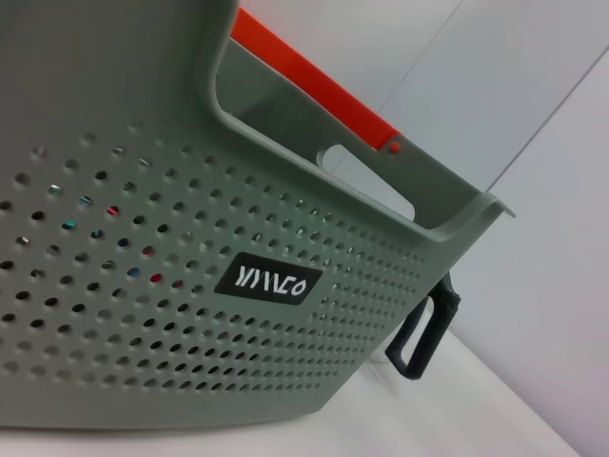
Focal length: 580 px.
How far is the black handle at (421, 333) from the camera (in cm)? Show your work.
Physical span: about 9.2 cm
Opposite edges: (398, 370), (452, 288)
Span in the image = sqrt((452 - 398)^2 + (370 - 288)^2) = 98 px
Depth = focal length * physical span / span in the image = 580 * 9.2 / 98 = 54.4 cm
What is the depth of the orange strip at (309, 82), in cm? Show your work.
Physical span: about 2.2 cm
Opposite edges: (304, 90), (320, 70)
Span in the image = sqrt((320 - 304)^2 + (90 - 70)^2) = 26 px
Depth = focal length * physical span / span in the image = 580 * 2.2 / 26 = 49.1 cm
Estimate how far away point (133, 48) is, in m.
0.161
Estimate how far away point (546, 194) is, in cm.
89.5
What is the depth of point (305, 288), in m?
0.276
